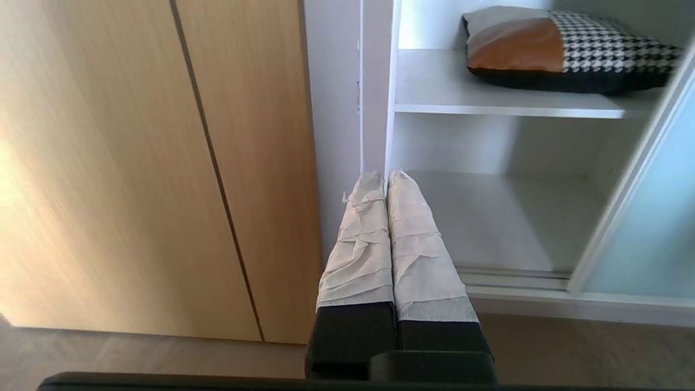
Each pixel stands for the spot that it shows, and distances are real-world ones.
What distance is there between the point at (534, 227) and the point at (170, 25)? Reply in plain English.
Looks like 1.113 m.
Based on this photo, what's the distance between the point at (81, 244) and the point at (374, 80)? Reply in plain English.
It's about 0.683 m.
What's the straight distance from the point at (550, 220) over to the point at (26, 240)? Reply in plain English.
Somewhere around 1.398 m.
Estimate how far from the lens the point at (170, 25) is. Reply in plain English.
The point at (170, 25) sits about 0.475 m away.
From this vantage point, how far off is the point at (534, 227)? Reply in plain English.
Around 1.137 m.
